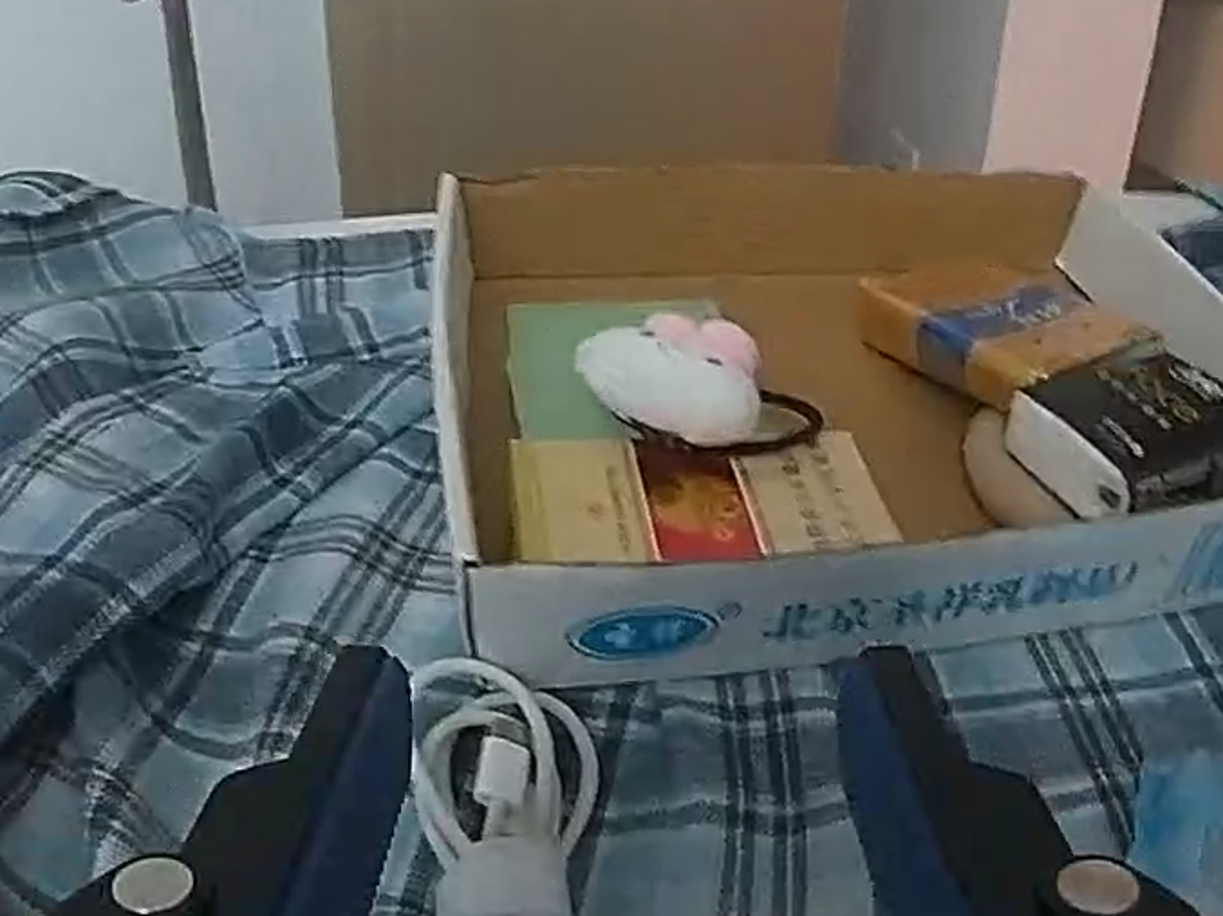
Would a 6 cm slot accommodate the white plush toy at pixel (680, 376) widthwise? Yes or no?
yes

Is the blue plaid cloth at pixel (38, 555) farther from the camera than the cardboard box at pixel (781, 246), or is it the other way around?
cardboard box

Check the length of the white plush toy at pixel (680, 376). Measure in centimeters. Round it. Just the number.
4

